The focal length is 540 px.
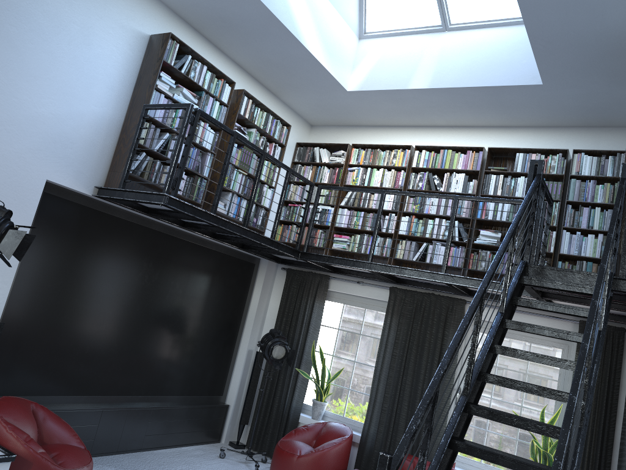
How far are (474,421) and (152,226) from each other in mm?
4098

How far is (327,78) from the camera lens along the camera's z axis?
6364mm

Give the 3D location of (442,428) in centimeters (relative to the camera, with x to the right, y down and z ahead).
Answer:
(141, 233, 588)

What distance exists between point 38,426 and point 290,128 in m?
4.38

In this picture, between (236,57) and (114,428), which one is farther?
(236,57)

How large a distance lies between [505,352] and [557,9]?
272cm

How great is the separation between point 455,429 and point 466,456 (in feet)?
11.6

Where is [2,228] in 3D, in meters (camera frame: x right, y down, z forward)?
(-2.05, 0.10, 3.58)

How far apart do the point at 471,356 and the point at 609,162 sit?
3.68m

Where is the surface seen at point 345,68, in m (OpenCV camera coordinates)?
(0.38, -1.73, 6.48)

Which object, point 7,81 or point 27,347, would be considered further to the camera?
point 27,347

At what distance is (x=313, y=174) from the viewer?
7450 millimetres

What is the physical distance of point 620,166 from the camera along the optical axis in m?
5.55

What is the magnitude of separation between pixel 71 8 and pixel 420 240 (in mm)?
4442

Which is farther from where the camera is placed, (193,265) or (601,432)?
(193,265)

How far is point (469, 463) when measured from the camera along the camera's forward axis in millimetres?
5826

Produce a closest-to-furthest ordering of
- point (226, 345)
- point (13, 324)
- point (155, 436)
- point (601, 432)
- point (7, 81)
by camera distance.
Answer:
point (7, 81), point (13, 324), point (601, 432), point (155, 436), point (226, 345)

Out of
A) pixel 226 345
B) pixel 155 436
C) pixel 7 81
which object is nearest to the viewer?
pixel 7 81

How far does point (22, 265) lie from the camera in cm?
466

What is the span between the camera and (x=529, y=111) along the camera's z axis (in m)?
6.01

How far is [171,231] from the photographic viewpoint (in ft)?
19.8

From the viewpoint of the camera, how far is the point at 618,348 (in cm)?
526

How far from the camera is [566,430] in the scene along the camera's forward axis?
2132 mm
